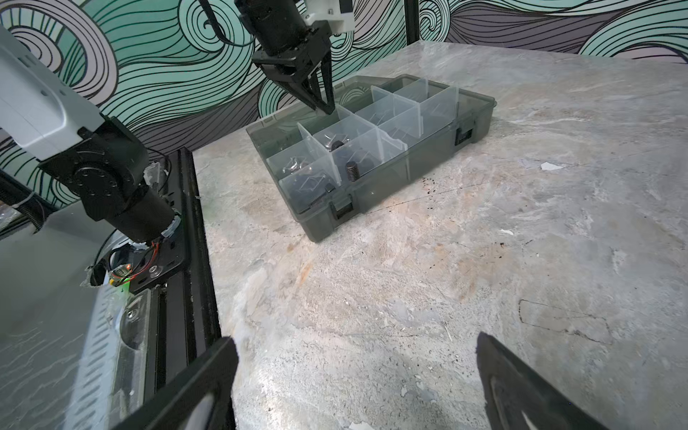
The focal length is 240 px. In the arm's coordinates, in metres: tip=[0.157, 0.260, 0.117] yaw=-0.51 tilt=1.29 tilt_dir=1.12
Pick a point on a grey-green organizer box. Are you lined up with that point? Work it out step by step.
Grey-green organizer box: at (402, 121)
Spot straight below the gripper: (384, 409)
Error right in the image ~ 0.062 m
Error up in the image ~ 0.290 m
Image right, in the arm's axes = (cos(yaw), sin(yaw)) = (cos(-0.51), sin(-0.51)) = (0.873, -0.488)
Image up, in the arm's axes = (-sin(yaw), cos(yaw)) = (0.488, 0.873)
Move = error right * image right + error up * image up = 0.062 * (0.873, -0.488) + 0.290 * (0.488, 0.873) = (0.196, 0.223) m
Target = tip + move = (0.157, 0.260) + (0.196, 0.223) = (0.353, 0.483) m
Distance to move = sqrt(0.196**2 + 0.223**2) = 0.297 m
Lined up (within 0.02 m)? 0.297 >= 0.02, so no
